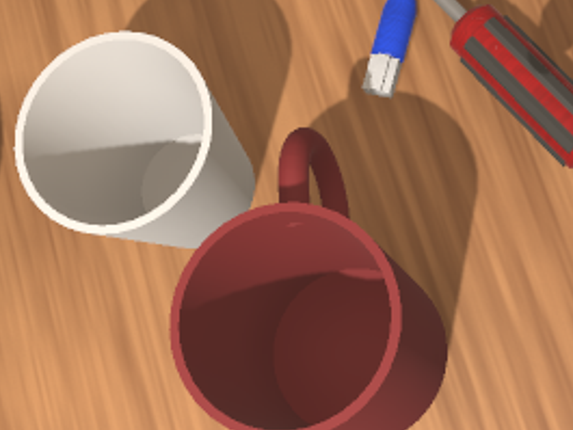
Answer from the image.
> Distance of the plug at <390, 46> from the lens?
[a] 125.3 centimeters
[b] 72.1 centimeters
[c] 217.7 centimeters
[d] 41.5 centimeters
[d]
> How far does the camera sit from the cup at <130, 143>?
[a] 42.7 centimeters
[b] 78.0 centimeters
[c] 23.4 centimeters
[a]
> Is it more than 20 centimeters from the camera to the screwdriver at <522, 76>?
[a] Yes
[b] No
[a]
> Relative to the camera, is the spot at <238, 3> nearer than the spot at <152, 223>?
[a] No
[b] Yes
[a]
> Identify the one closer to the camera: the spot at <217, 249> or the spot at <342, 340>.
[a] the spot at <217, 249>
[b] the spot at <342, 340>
[a]
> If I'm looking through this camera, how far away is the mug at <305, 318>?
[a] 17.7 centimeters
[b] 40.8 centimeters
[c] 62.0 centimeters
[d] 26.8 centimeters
[b]
